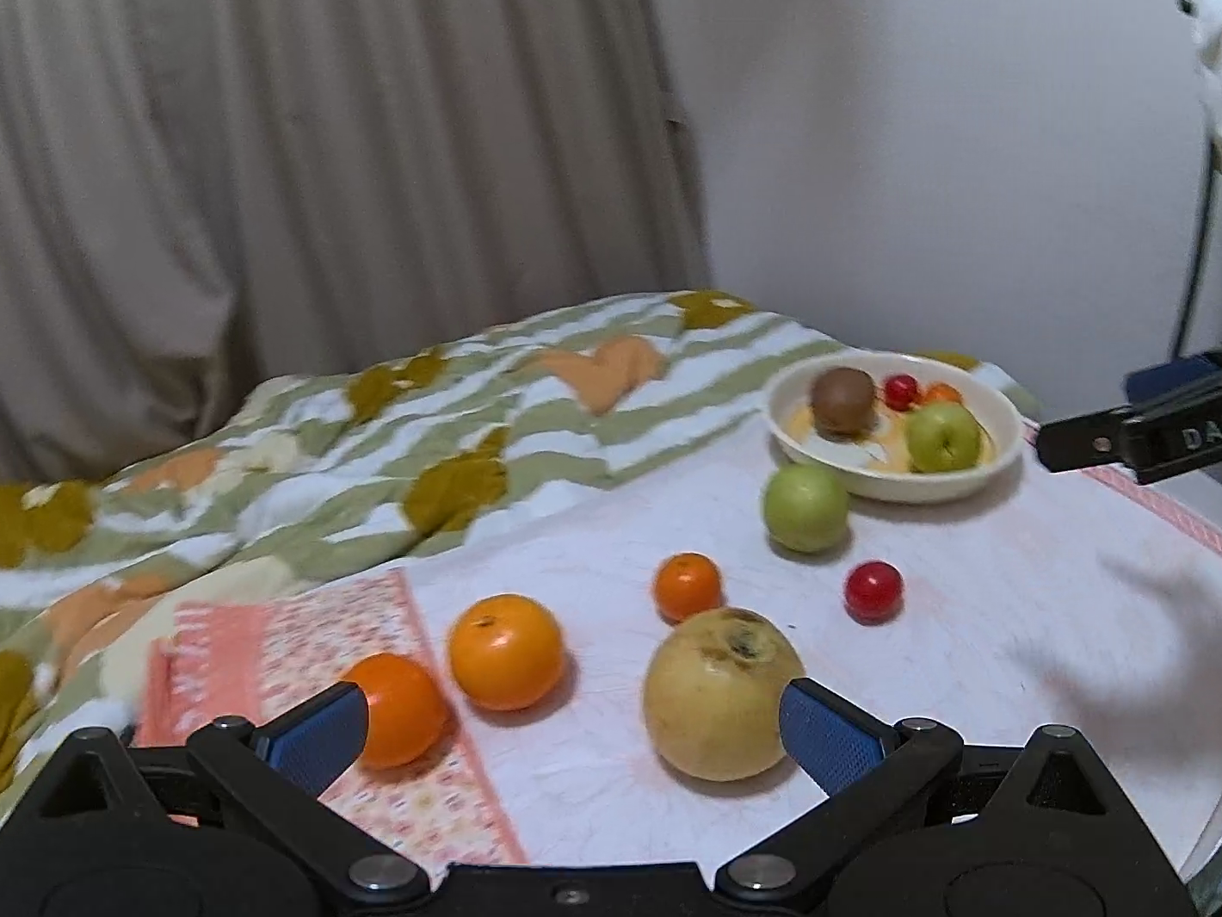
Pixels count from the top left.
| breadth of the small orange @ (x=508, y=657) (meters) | 0.054 |
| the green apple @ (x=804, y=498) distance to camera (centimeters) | 34.1 |
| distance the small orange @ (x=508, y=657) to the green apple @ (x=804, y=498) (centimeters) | 18.3 |
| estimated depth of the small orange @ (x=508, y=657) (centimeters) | 29.2 |
